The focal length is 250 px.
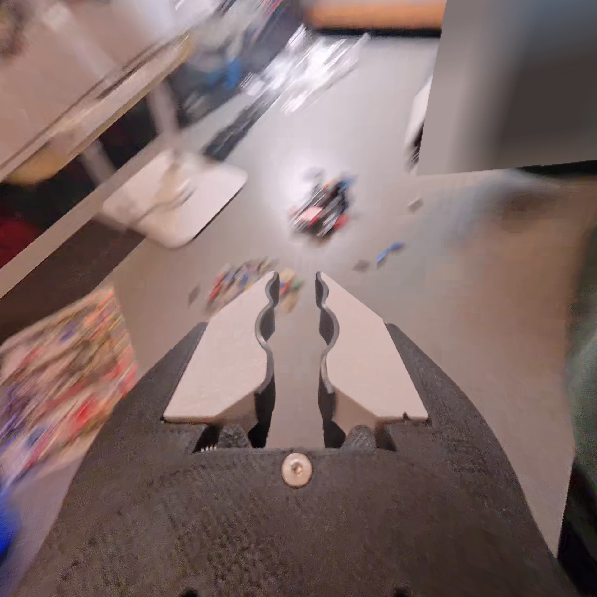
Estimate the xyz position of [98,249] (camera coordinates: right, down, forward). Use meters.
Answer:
(-0.323, -0.080, 0.405)

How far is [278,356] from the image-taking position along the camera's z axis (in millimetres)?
280

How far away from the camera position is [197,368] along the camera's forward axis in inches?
3.01

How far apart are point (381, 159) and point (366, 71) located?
0.969ft

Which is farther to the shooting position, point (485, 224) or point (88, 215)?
point (88, 215)

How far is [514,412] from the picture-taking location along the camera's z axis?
0.736 feet

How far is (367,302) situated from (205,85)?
56.8cm

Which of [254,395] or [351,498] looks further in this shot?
[254,395]

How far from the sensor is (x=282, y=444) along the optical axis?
0.241 meters

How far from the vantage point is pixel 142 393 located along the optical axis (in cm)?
6.9

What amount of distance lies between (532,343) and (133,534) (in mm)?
330

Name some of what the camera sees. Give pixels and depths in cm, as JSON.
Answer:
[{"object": "model", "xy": [319, 206], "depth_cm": 33.8}]

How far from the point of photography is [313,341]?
0.926 ft

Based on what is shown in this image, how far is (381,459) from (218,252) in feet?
1.164

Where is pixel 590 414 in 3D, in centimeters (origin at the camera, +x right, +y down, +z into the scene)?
(23.7, 9.5, 20.3)

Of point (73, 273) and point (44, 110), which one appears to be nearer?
point (44, 110)

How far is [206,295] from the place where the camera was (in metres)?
0.332

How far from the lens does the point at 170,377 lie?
0.073m
